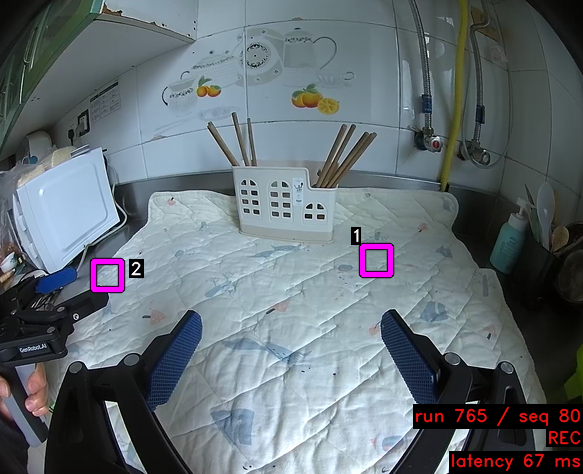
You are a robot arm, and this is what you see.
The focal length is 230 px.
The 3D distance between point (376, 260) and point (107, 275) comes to 51.3 centimeters.
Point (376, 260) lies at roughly 37.4 centimeters from the camera.
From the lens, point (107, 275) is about 34.0 centimeters away.
